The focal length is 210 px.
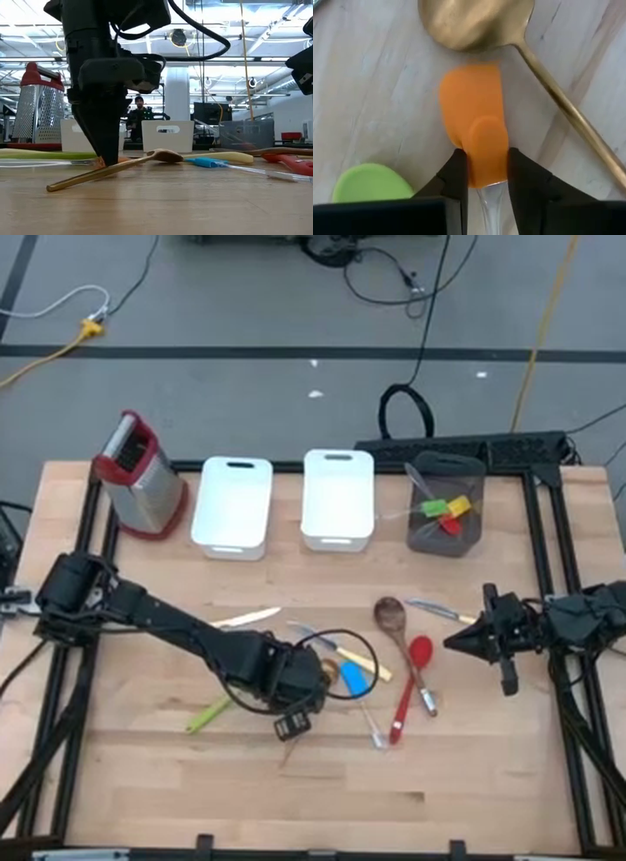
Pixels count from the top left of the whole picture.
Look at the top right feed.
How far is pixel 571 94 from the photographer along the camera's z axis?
0.11m

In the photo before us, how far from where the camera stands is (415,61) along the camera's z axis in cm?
10.5

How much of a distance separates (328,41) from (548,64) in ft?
0.35

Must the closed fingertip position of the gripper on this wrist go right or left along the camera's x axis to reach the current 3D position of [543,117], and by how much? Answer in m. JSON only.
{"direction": "right", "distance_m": 0.029}

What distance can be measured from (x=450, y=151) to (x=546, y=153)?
0.05 meters

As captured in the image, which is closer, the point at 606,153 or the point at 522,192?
the point at 522,192

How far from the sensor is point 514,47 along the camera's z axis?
104 millimetres

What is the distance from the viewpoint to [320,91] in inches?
4.04

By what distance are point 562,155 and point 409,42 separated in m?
0.10

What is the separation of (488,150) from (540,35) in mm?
60

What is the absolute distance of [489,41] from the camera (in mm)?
97

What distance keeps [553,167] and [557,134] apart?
18 millimetres

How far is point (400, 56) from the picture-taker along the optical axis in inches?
4.06

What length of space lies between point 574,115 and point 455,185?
0.225 feet

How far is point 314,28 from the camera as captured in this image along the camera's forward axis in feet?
0.32

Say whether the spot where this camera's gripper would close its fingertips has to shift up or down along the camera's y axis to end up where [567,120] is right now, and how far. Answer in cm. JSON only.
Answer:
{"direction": "up", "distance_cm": 1.9}

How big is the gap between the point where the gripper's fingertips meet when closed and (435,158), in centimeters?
2.8

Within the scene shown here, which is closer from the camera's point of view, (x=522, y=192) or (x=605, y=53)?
(x=522, y=192)

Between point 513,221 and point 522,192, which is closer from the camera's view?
point 522,192

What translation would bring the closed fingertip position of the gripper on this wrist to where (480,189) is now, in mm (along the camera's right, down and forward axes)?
(-4, 17, 1)

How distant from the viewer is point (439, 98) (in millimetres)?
108

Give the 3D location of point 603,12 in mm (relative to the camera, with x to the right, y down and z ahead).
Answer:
(63, -50, 100)

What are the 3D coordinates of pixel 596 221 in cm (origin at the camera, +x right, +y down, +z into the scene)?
(2.5, 2.1, 4.1)

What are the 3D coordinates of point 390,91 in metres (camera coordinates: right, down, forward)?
(-0.039, -0.013, 0.105)

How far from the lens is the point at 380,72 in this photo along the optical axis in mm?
103
